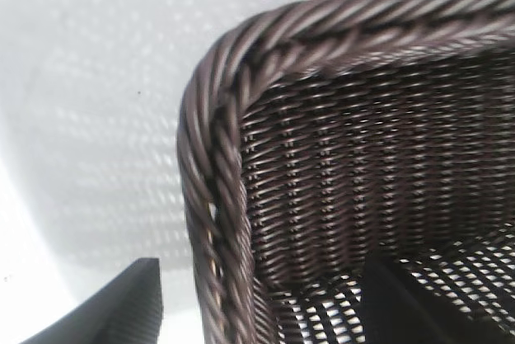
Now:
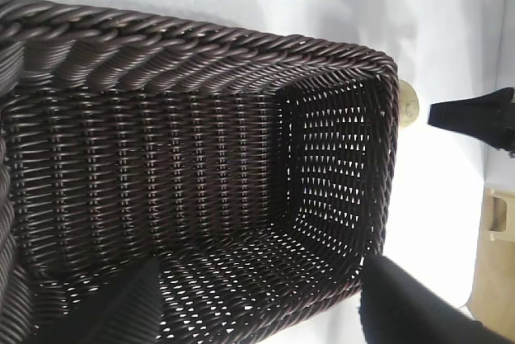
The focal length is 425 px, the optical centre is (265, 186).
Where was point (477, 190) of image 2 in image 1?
out of view
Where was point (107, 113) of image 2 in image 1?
[341, 104]
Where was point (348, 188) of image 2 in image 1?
out of view
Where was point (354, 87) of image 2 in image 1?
out of view
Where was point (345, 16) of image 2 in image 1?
out of view
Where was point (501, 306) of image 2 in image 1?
out of view
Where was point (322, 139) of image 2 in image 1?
out of view
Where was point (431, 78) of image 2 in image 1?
out of view
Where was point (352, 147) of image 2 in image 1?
out of view
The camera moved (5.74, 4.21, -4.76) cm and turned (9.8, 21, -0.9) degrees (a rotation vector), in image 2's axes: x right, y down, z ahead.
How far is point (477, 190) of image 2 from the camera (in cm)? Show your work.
Match in image 1: out of view, so can't triangulate
Depth by eye: about 66.1 cm
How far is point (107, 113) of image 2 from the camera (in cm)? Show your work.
Match in image 1: (341, 104)
Lens distortion: small
Corrected for the turn = (341, 104) rotated by (-9.8, -21, 0.9) degrees = (184, 178)
Disparity in x = 184 - 107 = 77 px
Pixels from centre = 184 - 265 = -81 px
Depth = (focal length * move right - pixels from centre * move ahead) / disparity = (425 * 5.74 - (-81) * (-4.76)) / 77 = (2439.5 - 385.56) / 77 = 2053.94 / 77 = 26.7 cm
